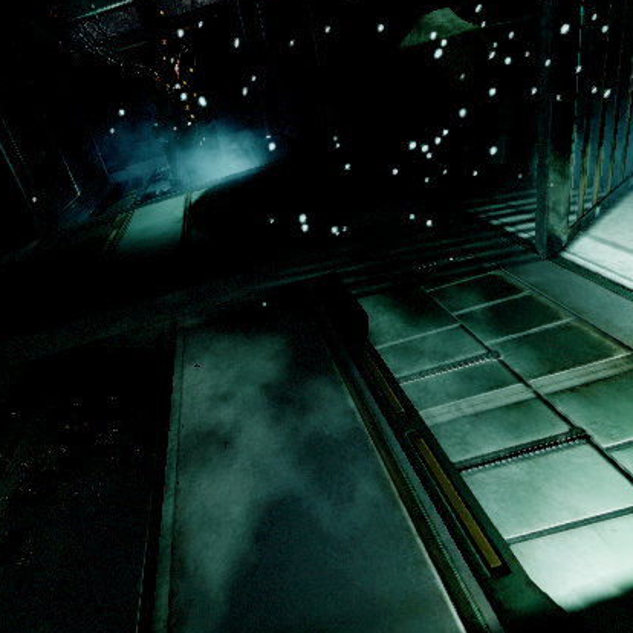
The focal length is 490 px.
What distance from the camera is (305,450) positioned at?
1.48 metres

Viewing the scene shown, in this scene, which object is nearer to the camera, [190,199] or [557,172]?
[557,172]

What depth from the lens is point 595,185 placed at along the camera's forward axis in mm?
2431

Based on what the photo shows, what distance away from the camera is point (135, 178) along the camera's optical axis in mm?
9187

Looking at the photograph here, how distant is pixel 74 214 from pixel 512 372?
672 centimetres

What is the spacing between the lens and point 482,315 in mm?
2010

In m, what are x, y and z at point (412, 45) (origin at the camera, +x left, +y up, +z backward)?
(-0.78, 2.33, -4.71)

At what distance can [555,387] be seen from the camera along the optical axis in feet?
5.09

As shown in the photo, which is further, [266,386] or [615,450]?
[266,386]

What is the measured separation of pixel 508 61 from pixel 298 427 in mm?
4193

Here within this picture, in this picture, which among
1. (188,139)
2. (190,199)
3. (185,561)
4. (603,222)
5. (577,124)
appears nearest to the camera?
(185,561)

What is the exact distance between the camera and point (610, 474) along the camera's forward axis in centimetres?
123

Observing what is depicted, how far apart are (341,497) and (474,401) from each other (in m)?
0.54

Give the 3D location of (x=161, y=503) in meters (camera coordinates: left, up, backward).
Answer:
(0.47, -0.57, -1.38)

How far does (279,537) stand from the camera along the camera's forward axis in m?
1.20

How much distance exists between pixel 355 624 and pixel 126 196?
7.64m

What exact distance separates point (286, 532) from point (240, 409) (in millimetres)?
606

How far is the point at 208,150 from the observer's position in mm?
6987

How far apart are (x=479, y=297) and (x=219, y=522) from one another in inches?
55.8

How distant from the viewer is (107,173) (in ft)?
30.3

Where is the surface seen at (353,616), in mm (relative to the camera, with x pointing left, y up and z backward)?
(-78, -637, -988)

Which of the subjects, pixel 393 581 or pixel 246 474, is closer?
pixel 393 581

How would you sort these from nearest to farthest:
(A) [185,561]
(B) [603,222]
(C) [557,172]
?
(A) [185,561], (C) [557,172], (B) [603,222]
